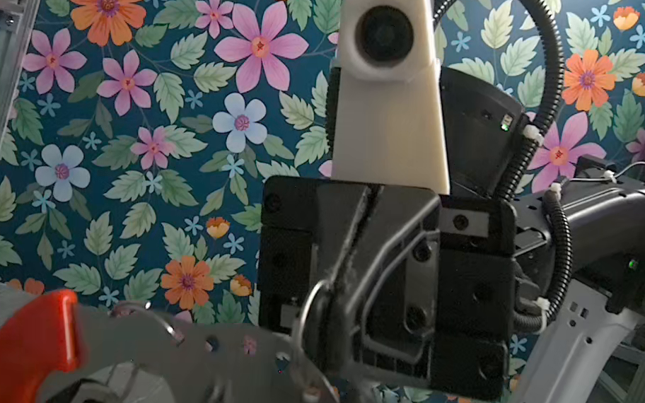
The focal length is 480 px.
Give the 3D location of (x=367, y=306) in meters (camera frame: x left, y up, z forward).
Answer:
(-0.012, -0.026, 0.138)

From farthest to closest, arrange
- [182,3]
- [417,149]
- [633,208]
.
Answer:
[182,3], [633,208], [417,149]

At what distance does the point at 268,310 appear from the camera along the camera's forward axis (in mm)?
218

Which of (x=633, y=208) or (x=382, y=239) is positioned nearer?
(x=382, y=239)

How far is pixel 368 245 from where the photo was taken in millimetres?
150

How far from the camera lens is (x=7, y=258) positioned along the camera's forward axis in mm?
770

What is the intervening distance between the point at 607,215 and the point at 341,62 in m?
0.31

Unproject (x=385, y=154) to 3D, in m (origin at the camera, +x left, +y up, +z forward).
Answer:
(-0.026, 0.020, 0.210)

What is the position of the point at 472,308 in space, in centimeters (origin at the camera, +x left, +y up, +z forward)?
(-5.7, -3.7, 19.4)

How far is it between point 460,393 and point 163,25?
677 mm

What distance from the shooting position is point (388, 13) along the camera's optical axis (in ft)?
0.57

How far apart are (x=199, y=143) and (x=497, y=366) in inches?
25.11

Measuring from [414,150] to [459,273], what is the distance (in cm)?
5.0

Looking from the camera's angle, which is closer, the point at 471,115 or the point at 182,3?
the point at 471,115

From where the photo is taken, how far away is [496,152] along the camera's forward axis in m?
0.27

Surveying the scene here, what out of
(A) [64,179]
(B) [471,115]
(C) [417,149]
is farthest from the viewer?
(A) [64,179]

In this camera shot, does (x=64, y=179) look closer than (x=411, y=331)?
No

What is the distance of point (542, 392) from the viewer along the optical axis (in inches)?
19.85

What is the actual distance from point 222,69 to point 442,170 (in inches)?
23.11

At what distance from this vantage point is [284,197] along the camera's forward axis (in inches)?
8.03

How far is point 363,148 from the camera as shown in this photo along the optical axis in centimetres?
21.1

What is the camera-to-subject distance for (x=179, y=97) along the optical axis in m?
0.73

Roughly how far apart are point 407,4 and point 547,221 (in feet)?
0.80
